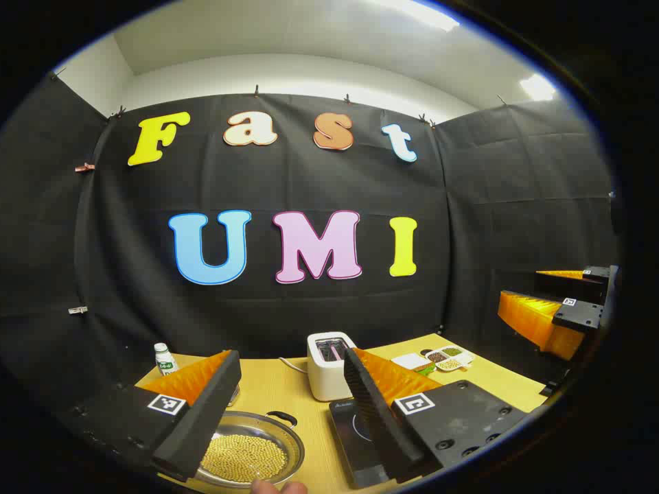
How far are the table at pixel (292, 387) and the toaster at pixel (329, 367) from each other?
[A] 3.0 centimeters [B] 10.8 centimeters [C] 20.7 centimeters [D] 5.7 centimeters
C

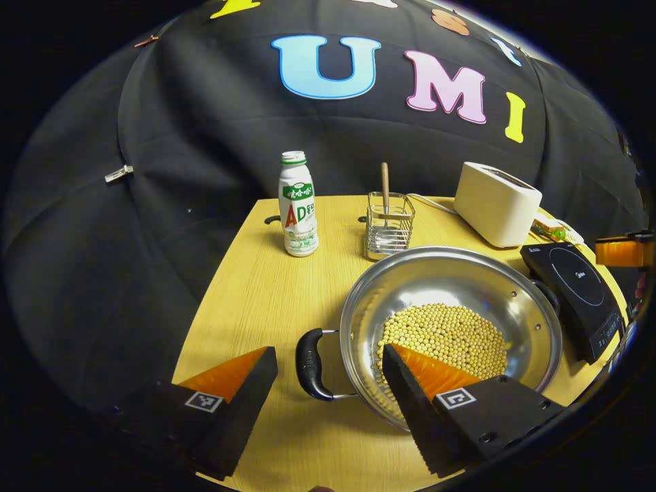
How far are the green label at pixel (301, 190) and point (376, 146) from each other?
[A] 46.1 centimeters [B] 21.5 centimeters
A

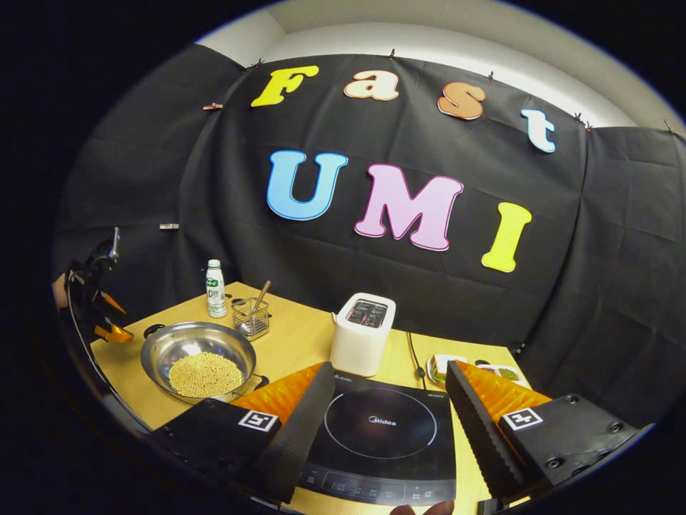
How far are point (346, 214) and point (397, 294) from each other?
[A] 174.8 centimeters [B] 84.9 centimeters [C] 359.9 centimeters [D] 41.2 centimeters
D

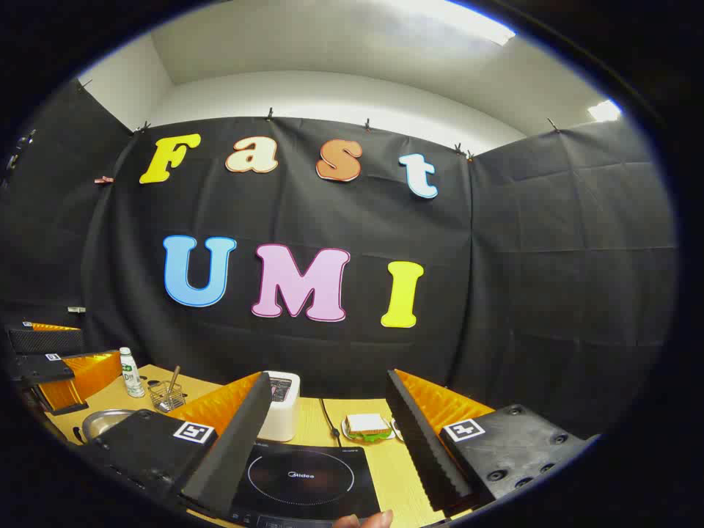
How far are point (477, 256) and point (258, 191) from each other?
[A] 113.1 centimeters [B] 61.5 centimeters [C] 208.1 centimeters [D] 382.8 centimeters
A

